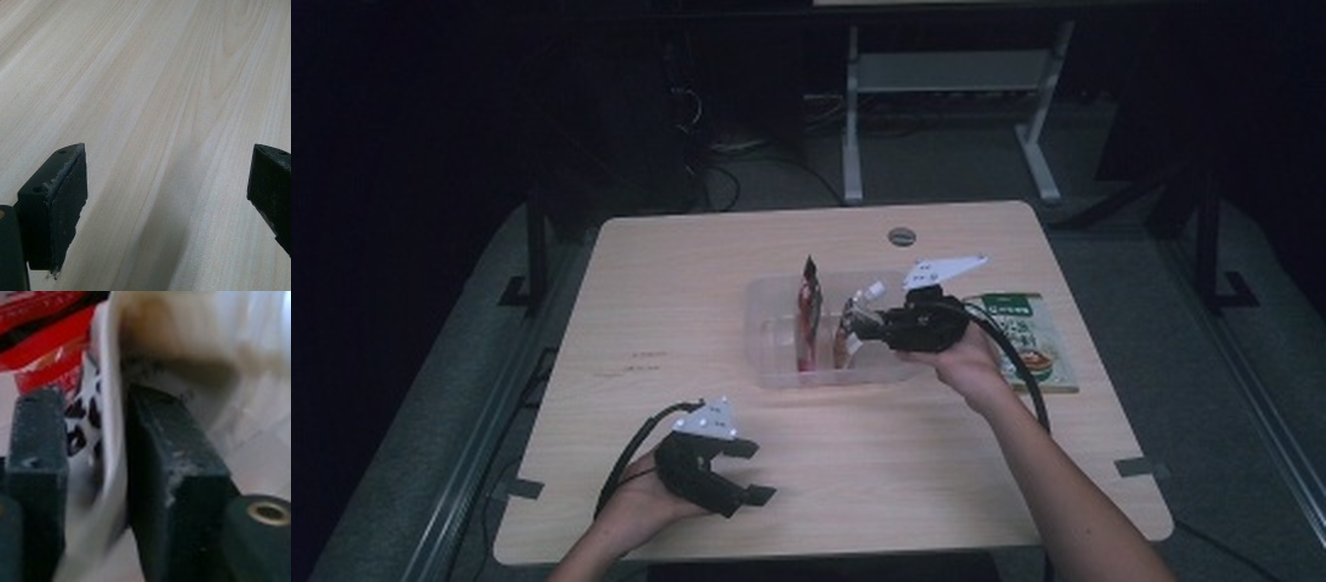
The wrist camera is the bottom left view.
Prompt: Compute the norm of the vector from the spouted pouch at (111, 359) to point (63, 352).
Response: 85 millimeters

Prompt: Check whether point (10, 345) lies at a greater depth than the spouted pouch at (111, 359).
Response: Yes

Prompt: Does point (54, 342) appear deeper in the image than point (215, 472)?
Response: Yes

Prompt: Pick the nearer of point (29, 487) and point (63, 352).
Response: Point (29, 487)

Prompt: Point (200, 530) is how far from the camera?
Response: 77 millimeters

